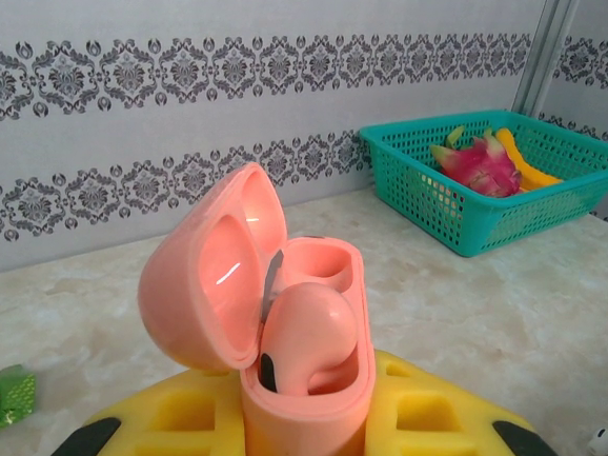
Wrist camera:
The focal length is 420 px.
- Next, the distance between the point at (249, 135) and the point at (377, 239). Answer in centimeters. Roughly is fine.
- Estimated: 22 centimeters.
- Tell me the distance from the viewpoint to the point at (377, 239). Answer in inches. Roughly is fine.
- Somewhere near 22 inches.
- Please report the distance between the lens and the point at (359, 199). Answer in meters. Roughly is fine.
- About 0.66 meters from the camera.
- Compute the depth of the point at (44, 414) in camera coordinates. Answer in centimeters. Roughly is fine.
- 32 centimeters or so.
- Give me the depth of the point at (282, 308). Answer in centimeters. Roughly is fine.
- It's roughly 6 centimeters from the lens.
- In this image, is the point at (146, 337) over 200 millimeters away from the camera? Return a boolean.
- true
